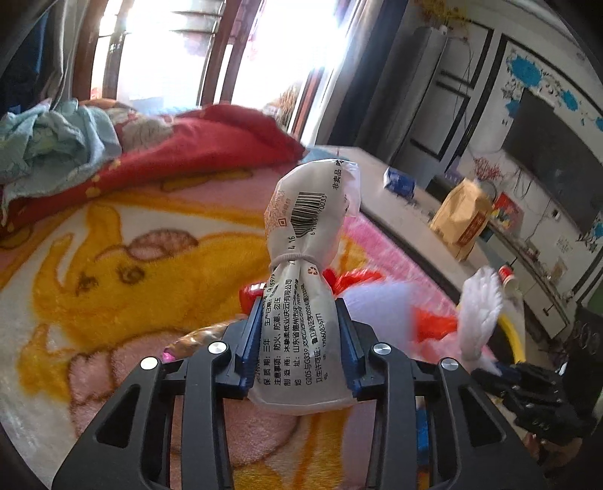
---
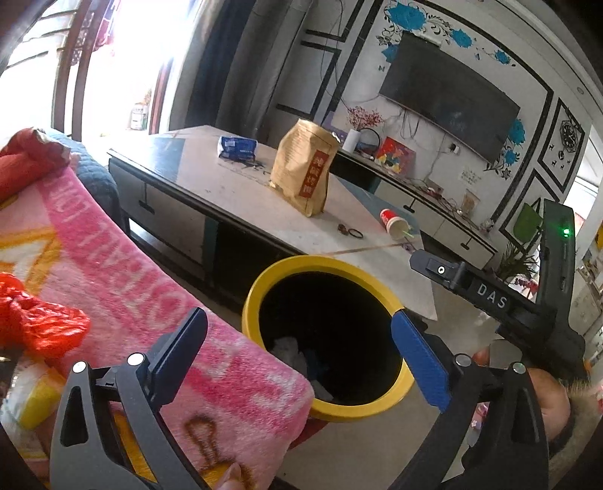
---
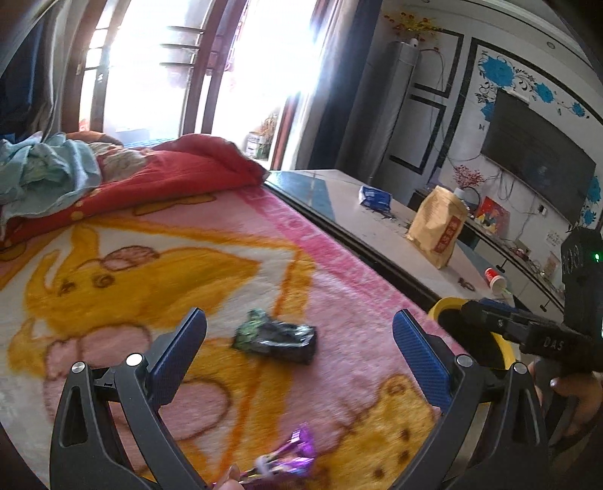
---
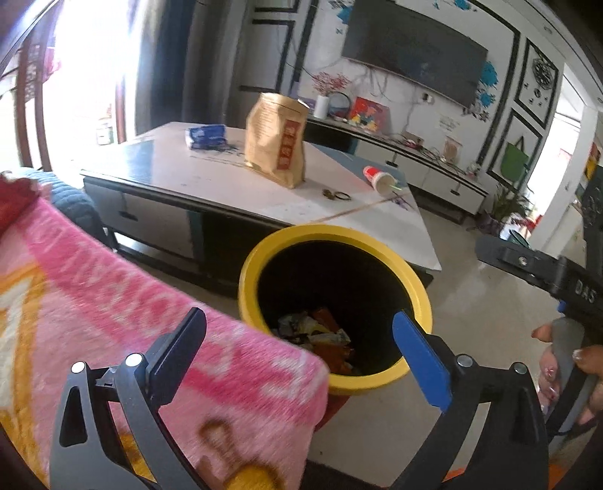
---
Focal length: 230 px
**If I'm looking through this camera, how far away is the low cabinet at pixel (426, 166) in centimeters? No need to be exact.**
159

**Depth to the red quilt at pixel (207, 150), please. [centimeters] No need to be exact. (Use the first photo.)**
34

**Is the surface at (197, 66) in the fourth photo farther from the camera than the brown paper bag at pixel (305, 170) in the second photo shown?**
Yes

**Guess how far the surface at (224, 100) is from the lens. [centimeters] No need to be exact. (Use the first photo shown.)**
127

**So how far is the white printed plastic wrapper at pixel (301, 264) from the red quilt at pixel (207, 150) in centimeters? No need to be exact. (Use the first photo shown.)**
32

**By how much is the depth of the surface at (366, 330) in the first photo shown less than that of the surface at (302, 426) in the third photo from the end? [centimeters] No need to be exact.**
6

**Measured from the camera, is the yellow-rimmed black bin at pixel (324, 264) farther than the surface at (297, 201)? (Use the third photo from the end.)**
No

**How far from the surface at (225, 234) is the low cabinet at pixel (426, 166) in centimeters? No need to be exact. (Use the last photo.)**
169

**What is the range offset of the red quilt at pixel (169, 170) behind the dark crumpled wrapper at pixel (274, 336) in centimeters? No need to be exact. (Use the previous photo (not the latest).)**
18

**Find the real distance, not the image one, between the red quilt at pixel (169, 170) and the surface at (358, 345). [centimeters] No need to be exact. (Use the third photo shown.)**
44

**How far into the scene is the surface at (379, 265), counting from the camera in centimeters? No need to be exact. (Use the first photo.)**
31

